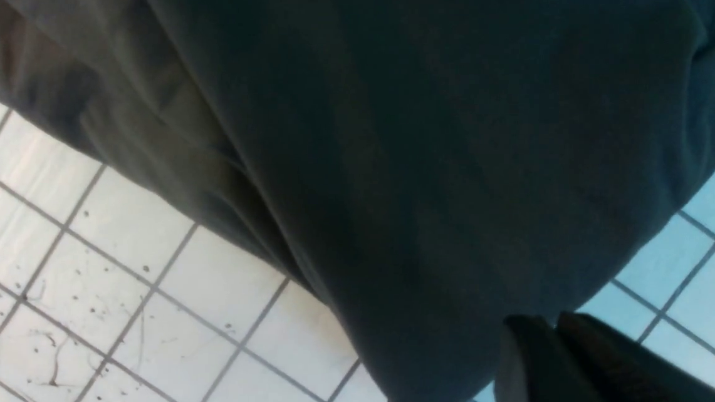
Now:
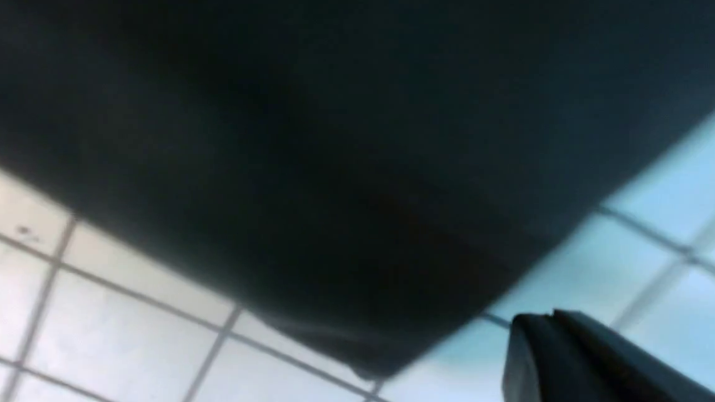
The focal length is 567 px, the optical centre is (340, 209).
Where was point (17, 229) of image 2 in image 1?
[224, 324]
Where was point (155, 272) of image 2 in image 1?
[293, 358]
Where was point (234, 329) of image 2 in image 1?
[332, 401]
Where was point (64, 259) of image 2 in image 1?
[244, 344]
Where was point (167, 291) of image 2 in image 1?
[297, 371]
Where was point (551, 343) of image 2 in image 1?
on the gripper
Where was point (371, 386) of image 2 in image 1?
out of view
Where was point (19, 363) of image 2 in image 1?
out of view
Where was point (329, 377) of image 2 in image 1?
out of view
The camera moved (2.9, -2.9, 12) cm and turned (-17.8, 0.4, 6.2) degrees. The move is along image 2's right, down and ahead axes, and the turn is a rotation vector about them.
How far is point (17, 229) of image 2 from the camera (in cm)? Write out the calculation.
Match in image 1: (224, 324)
Lens distortion: small
With the camera's turn undone = (224, 324) rotated by (17.8, -0.4, -6.2) degrees = (225, 158)
Shift in x = 225 − 17 = 208 px
Pixels from centre = 225 − 340 = -115 px
Depth = (focal length × move right − pixels from centre × move ahead) ÷ shift = (567 × 2.9 − (-115) × 12) ÷ 208 = (1644.3 − (-1380)) ÷ 208 = 3024.3 ÷ 208 = 14.5 cm
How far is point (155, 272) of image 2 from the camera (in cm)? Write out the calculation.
Match in image 1: (293, 358)
Lens distortion: small
With the camera's turn undone = (293, 358) rotated by (17.8, -0.4, -6.2) degrees = (297, 183)
Shift in x = 297 − 155 = 142 px
Pixels from centre = 297 − 340 = -43 px
Depth = (focal length × move right − pixels from centre × move ahead) ÷ shift = (567 × 2.9 − (-43) × 12) ÷ 142 = (1644.3 − (-516)) ÷ 142 = 2160.3 ÷ 142 = 15.2 cm
